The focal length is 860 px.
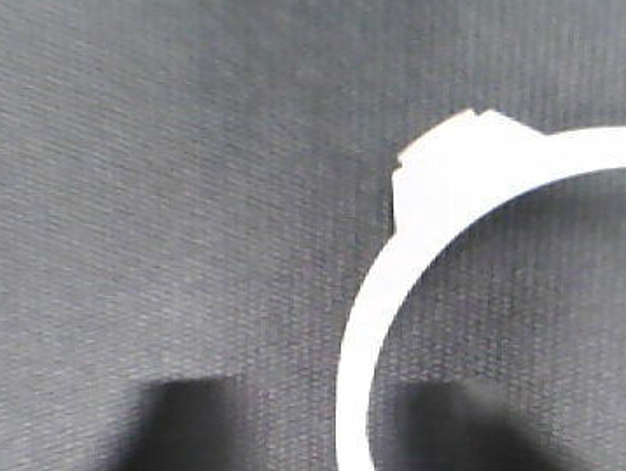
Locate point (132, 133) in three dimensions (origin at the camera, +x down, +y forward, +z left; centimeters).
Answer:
(-2.2, 18.7, 3.9)

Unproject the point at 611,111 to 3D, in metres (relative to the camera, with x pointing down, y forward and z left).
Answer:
(-0.026, 0.179, -0.062)

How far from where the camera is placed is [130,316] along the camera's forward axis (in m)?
0.194

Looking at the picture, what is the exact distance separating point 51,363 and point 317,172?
75 millimetres

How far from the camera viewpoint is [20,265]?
19.4cm

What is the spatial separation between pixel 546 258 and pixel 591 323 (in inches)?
0.70

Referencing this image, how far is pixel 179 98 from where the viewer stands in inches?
7.26

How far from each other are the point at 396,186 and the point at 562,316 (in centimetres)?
4.7

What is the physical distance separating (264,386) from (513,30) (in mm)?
94

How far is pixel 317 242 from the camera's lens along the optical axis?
0.615 ft

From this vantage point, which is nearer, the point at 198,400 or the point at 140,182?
the point at 198,400

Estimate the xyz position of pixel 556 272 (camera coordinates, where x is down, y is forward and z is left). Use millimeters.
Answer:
(8, 188, -53)

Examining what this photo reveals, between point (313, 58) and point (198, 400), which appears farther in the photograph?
point (313, 58)

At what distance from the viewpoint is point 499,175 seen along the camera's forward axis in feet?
0.555

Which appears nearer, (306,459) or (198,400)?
(198,400)

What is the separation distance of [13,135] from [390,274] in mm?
88

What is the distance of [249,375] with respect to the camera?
0.637ft

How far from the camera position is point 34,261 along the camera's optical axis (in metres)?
0.193

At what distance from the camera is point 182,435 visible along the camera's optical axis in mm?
99

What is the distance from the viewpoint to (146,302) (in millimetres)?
193
